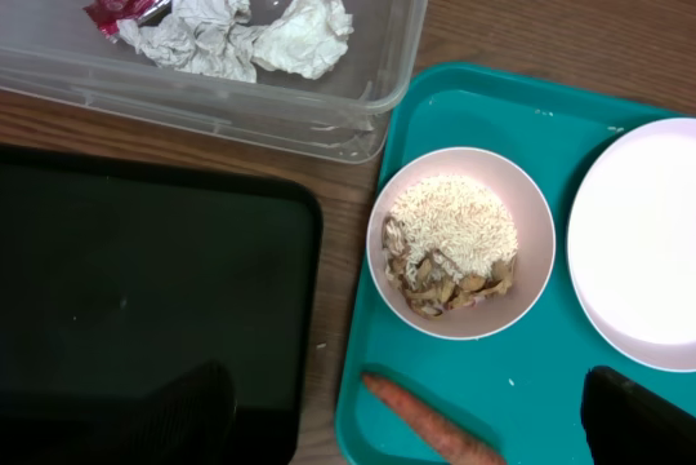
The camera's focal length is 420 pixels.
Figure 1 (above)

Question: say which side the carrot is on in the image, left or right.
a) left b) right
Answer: b) right

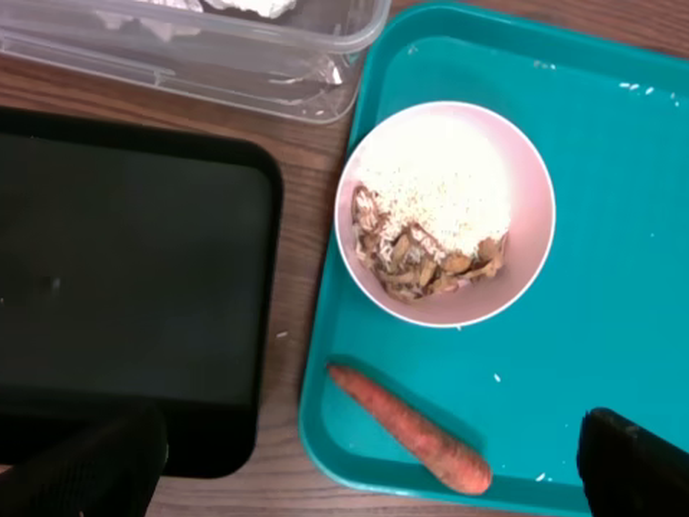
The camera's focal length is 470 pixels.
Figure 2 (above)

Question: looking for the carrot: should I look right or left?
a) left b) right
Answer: b) right

